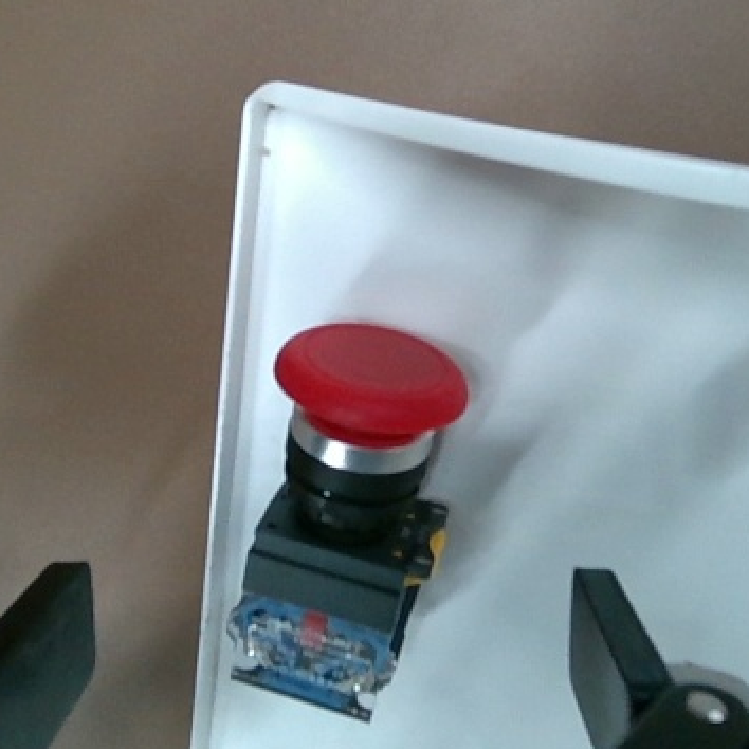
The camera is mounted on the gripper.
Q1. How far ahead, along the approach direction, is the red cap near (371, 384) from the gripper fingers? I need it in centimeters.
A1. 0.5 centimeters

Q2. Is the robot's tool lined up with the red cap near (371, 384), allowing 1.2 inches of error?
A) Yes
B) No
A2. B

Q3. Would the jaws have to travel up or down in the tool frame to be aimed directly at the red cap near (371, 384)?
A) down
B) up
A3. B

